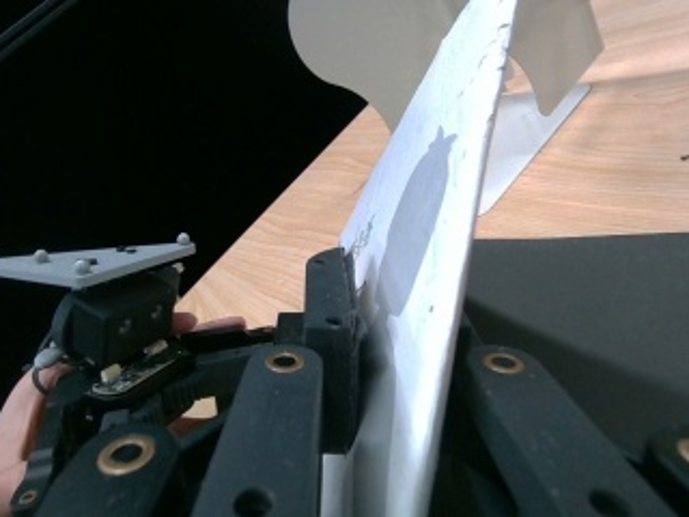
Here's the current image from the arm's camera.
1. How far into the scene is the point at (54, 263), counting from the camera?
Approx. 20.6 centimeters
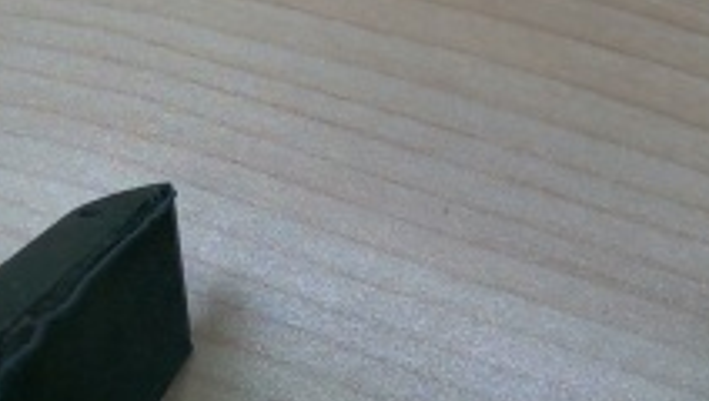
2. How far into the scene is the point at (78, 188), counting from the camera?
Approx. 11.7 centimeters
